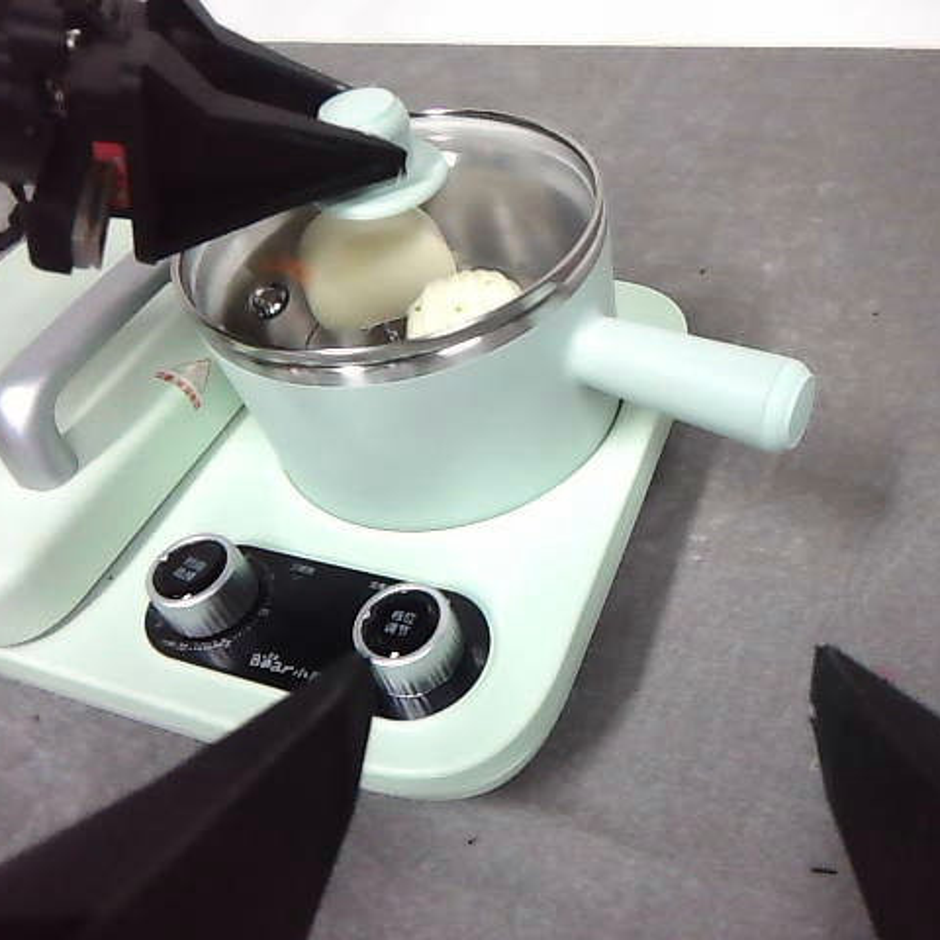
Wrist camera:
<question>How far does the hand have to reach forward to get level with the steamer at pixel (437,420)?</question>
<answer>179 mm.</answer>
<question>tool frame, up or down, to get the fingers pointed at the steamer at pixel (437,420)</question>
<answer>Down.</answer>
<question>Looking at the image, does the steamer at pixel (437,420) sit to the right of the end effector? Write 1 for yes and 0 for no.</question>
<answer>0</answer>
